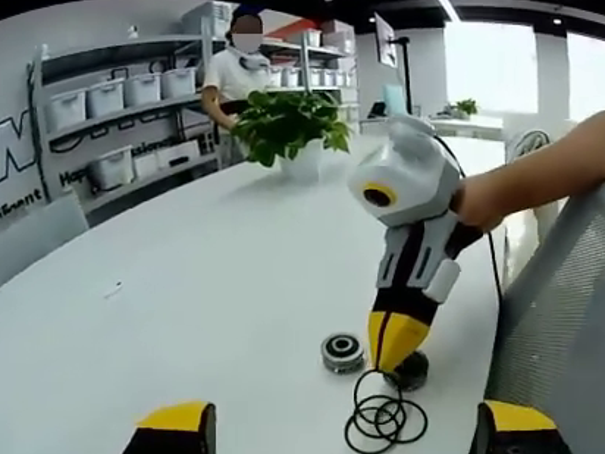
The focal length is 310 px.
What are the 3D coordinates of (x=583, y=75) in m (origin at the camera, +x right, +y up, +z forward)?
(4.534, 2.887, 3.214)

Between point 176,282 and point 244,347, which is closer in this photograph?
point 244,347

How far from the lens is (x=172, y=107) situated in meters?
2.49

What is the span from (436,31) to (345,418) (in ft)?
19.71

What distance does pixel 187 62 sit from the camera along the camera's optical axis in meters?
2.70

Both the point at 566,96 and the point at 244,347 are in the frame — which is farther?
the point at 566,96

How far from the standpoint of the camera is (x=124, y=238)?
30.63 inches

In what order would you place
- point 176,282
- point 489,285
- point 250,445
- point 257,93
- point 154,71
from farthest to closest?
point 154,71 → point 257,93 → point 176,282 → point 489,285 → point 250,445

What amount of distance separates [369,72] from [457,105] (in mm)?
1945

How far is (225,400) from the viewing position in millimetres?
259

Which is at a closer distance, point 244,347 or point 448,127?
point 244,347

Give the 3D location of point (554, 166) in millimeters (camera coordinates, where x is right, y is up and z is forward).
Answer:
(244, 70, 231)

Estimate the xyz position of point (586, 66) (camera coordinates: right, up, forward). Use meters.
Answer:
(4.575, 3.060, 3.120)

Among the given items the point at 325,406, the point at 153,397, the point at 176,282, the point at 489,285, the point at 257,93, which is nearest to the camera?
the point at 325,406

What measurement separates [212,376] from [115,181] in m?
2.29

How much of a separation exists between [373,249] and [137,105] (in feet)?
7.18

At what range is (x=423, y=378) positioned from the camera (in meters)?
0.23

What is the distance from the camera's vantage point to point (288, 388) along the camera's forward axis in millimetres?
263

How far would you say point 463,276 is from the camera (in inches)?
14.91

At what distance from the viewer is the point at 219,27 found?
2.37 m

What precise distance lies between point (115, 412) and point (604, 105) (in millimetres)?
6387

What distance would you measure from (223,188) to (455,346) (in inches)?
36.45

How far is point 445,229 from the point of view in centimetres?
21.9
